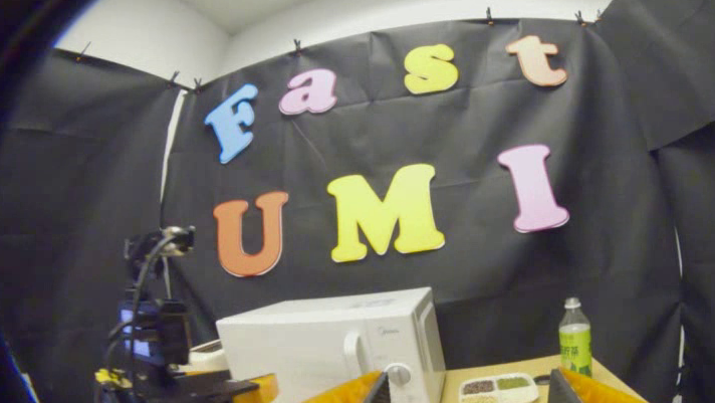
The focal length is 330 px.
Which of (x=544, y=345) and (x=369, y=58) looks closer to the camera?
(x=544, y=345)

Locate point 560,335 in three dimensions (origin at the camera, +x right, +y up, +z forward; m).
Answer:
(0.348, -0.265, 0.433)

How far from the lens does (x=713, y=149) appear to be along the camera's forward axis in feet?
1.27

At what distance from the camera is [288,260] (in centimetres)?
99.6

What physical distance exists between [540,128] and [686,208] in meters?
0.50

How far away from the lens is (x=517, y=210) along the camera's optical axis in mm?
772

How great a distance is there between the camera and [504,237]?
30.24 inches

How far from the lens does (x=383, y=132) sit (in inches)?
38.91

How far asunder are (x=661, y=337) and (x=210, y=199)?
5.073 feet

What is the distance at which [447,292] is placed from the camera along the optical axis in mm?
792

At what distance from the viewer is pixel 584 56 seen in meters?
0.79

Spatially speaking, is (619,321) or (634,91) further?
(634,91)

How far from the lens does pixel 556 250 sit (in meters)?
0.71

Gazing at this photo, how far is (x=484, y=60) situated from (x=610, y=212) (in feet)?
2.27

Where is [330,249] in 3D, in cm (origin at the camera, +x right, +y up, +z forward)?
(-8.3, -15.9, 95.5)

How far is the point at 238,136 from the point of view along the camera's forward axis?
114.3 centimetres

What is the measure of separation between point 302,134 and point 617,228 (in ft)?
3.41

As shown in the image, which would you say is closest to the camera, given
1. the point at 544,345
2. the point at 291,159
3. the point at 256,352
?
the point at 256,352

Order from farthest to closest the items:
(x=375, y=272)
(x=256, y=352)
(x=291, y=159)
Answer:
1. (x=291, y=159)
2. (x=375, y=272)
3. (x=256, y=352)

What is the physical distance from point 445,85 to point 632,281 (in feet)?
2.88

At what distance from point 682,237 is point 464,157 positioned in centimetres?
68.3

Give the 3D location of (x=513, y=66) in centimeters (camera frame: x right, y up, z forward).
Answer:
(46.5, 53.1, 89.1)

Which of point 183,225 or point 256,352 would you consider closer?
point 256,352
